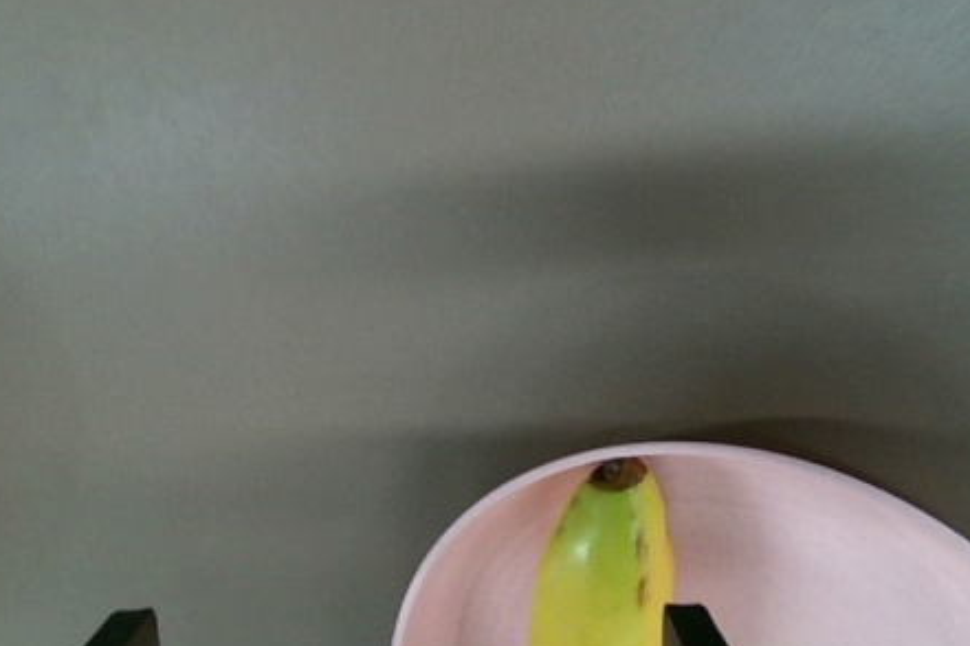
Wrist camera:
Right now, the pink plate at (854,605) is thirteen centimetres from the gripper tips.
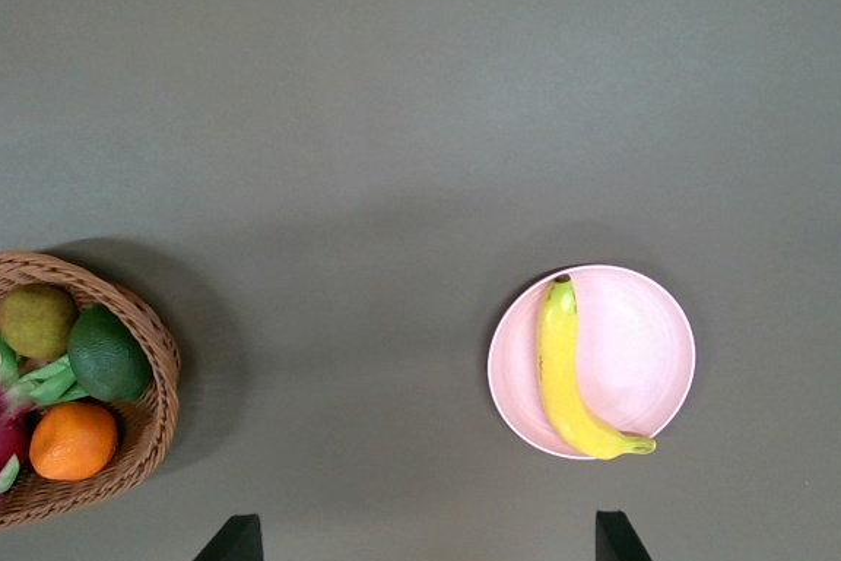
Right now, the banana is forty-one centimetres from the gripper tips.
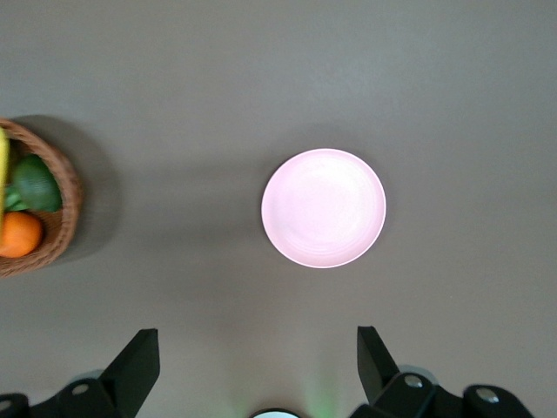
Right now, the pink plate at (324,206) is forty centimetres from the gripper tips.
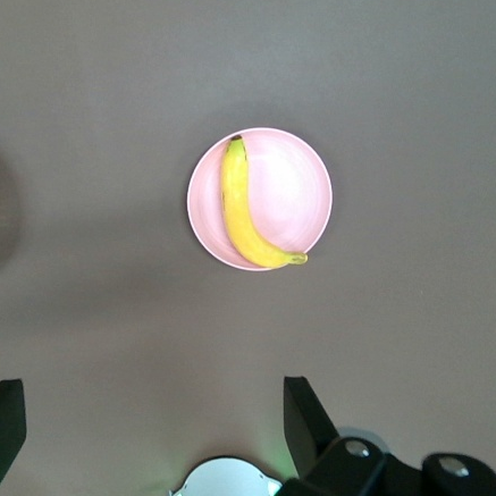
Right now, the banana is forty-four centimetres from the gripper tips.
